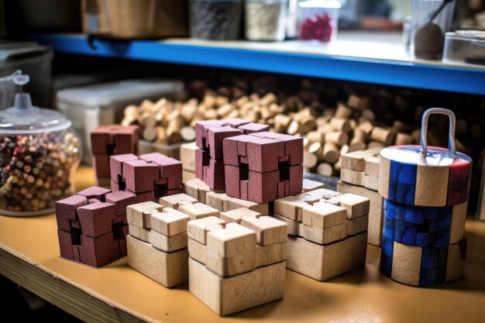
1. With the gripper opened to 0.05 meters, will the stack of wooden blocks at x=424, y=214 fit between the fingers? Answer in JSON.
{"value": false}
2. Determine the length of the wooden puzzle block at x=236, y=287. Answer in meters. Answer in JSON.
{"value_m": 0.10}
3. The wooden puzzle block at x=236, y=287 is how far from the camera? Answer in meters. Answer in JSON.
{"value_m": 0.93}
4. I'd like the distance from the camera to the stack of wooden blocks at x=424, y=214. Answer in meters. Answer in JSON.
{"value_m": 0.97}
